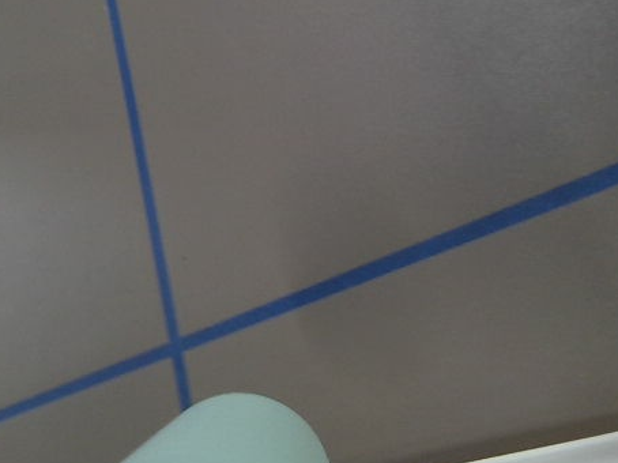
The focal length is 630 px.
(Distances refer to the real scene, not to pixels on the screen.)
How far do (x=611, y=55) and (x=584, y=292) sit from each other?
11.6cm

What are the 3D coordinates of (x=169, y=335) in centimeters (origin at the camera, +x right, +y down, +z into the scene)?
(-9.9, 7.4, 44.0)

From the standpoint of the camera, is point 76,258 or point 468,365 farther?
point 76,258

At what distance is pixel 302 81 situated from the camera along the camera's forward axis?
1.332 feet

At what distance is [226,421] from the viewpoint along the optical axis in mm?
164

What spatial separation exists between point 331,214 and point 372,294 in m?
0.056

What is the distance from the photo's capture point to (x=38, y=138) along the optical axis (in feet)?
1.787

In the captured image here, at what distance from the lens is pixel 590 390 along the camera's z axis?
299 millimetres

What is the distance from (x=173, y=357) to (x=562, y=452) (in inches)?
10.06

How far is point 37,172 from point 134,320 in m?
0.178

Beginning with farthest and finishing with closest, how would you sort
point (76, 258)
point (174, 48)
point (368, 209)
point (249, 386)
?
point (76, 258) > point (174, 48) > point (249, 386) > point (368, 209)

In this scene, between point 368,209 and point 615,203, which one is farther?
point 368,209

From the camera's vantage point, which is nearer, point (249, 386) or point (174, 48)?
point (249, 386)

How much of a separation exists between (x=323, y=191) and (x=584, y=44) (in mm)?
160

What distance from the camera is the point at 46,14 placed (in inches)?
22.00

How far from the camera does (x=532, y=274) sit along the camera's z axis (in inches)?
12.55

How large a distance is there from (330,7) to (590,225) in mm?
207

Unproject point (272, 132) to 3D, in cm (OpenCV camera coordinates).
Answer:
(-2.4, -6.5, 41.3)

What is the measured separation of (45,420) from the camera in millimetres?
498

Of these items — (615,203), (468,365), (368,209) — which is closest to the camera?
(615,203)

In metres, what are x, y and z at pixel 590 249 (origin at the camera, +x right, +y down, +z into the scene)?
(0.135, 0.009, 0.307)

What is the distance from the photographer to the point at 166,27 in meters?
0.476

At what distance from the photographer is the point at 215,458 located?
0.473 ft
